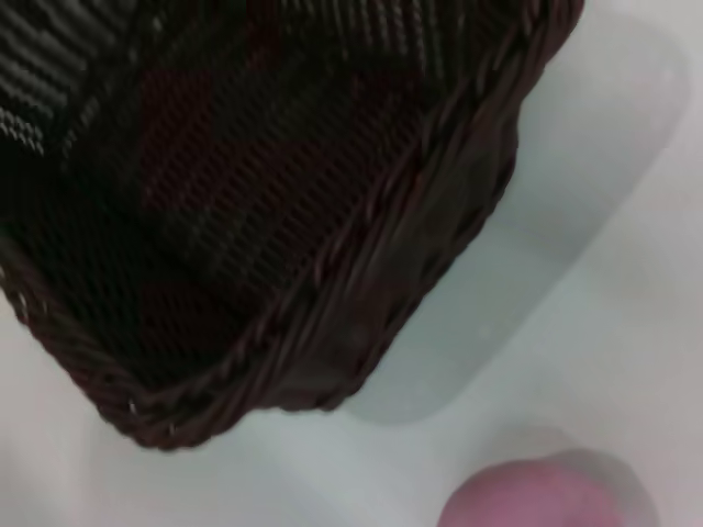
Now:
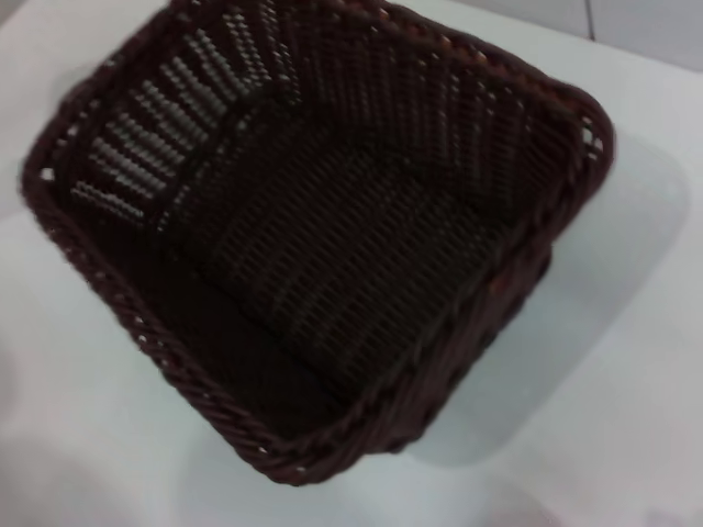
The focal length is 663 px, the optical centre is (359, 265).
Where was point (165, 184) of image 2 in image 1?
[65, 96]
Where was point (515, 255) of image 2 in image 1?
[450, 135]
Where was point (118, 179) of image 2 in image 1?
[4, 88]
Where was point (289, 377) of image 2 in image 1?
[195, 316]
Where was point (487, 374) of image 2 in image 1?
[438, 306]
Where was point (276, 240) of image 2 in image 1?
[193, 158]
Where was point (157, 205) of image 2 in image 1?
[57, 121]
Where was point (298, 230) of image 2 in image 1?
[218, 143]
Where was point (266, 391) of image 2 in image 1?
[151, 332]
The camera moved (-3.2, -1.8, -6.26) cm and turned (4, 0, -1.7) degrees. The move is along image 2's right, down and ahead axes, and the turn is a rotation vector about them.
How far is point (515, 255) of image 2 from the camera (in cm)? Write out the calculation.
In image 1: (450, 135)
Lens distortion: small
Corrected for the turn = (450, 135) rotated by (-4, 0, 1.7) degrees = (452, 185)
Disparity in y = 185 - 255 = -70 px
Pixels from centre = 185 - 265 = -80 px
Depth = (focal length * move down - pixels from centre * move ahead) / disparity = (663 * (-1.8) - (-80) * (-6.26)) / (-70) = (-1193.4 - 500.8) / (-70) = -1694.2 / (-70) = 24.2 cm
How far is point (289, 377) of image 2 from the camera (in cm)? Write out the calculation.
In image 1: (195, 316)
Lens distortion: small
Corrected for the turn = (195, 316) rotated by (-4, 0, 1.7) degrees = (192, 358)
Disparity in x = 192 - 289 = -97 px
Pixels from centre = 192 - 359 = -167 px
Depth = (focal length * move right - pixels from centre * move ahead) / disparity = (663 * (-3.2) - (-167) * (-6.26)) / (-97) = (-2121.6 - 1045.42) / (-97) = -3167.02 / (-97) = 32.6 cm
